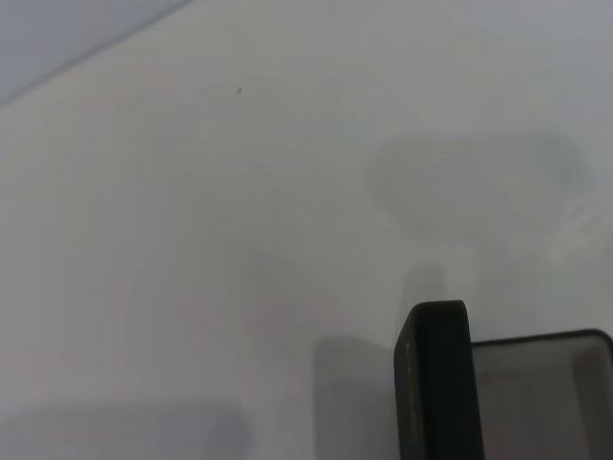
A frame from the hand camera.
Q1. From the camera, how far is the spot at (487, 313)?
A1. 0.286 meters

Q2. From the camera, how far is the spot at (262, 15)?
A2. 0.365 meters

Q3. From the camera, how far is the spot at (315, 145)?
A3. 0.326 meters

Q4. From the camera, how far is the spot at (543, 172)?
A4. 0.320 meters

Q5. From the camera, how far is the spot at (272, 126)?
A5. 0.331 meters

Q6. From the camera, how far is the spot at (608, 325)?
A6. 0.285 meters

